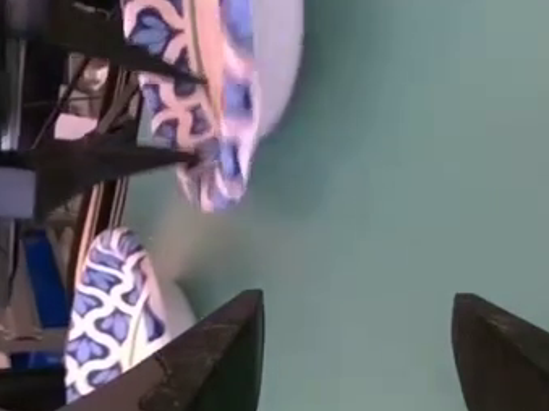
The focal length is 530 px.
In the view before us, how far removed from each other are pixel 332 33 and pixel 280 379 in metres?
0.150

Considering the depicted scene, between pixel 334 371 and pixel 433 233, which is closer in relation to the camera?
pixel 433 233

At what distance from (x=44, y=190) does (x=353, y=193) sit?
5.00 inches

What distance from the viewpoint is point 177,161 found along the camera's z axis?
25.5cm

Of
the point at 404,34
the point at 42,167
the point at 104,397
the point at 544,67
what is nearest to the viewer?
the point at 104,397

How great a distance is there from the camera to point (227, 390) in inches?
3.00

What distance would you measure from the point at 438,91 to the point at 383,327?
0.268ft

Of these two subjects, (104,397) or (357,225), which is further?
(357,225)

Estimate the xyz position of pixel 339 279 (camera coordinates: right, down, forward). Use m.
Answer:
(0.025, 0.029, 0.201)

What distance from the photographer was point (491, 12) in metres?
0.153

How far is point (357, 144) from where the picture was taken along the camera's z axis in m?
0.200

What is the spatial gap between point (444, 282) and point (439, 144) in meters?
0.043

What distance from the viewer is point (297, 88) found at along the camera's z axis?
238 mm

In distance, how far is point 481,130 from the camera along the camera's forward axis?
0.499 ft

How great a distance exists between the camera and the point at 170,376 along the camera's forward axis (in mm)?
69

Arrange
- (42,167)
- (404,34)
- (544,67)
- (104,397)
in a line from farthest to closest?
1. (42,167)
2. (404,34)
3. (544,67)
4. (104,397)

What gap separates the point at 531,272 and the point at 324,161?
0.331ft

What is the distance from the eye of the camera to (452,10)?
16.5 centimetres

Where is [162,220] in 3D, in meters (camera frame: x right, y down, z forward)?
(-0.075, 0.011, 0.364)

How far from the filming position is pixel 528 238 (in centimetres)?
13.6

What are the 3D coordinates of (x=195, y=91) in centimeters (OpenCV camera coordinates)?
(-3.7, -5.4, 25.7)

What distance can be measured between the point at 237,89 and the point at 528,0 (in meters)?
0.096
